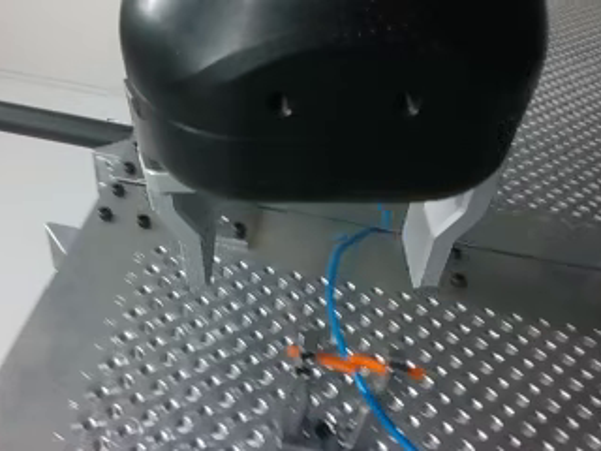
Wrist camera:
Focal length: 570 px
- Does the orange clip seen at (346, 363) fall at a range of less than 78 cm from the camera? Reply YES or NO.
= YES
